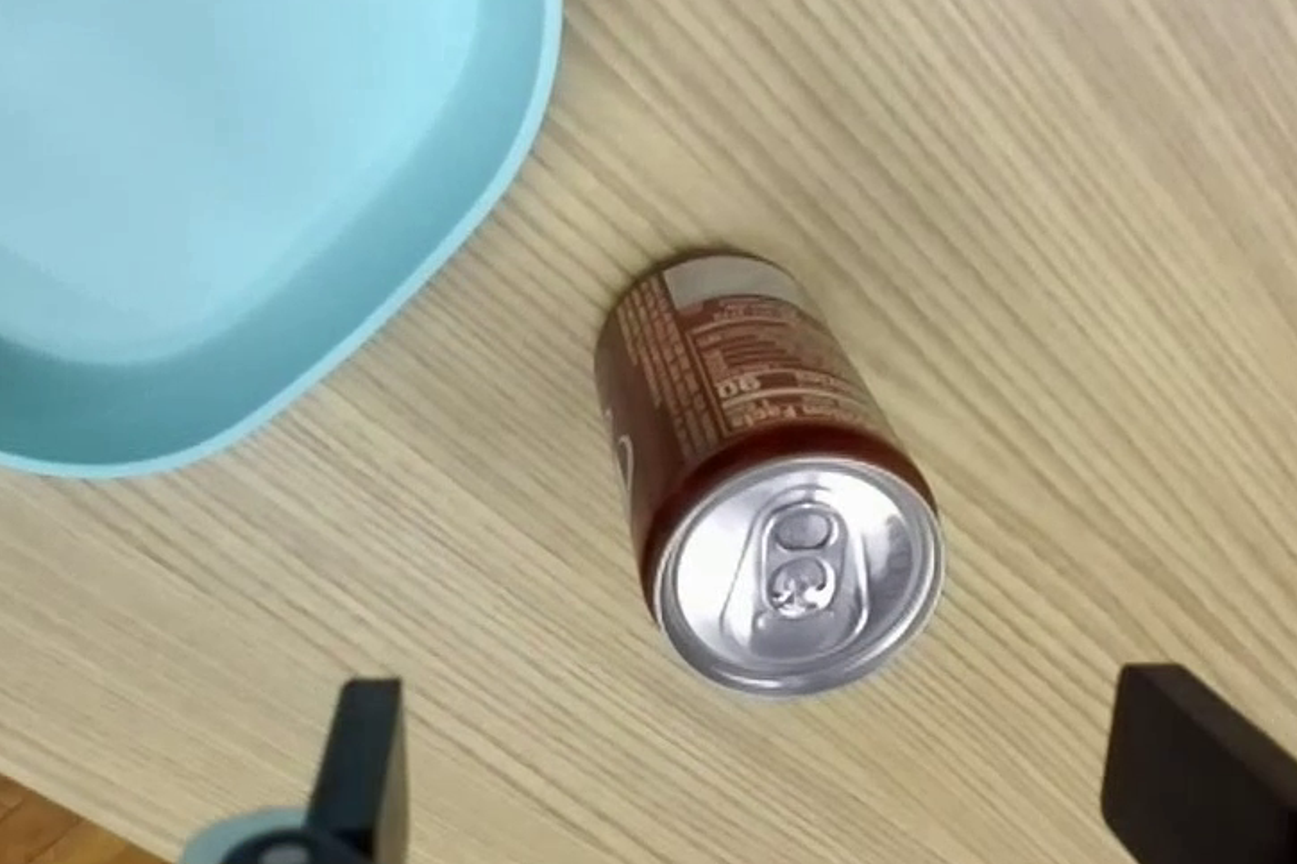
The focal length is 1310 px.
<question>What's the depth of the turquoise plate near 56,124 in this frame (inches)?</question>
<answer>11.1 in</answer>
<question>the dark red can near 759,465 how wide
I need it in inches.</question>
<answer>2.1 in</answer>
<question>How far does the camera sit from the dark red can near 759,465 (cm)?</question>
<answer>22.4 cm</answer>
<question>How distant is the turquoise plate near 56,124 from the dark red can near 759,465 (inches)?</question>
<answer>6.8 in</answer>
